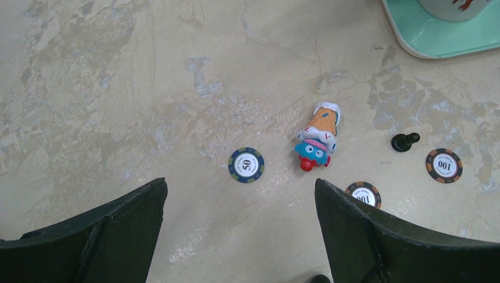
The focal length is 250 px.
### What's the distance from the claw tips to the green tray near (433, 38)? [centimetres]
around 33.4 centimetres

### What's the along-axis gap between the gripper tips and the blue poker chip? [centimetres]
around 9.6 centimetres

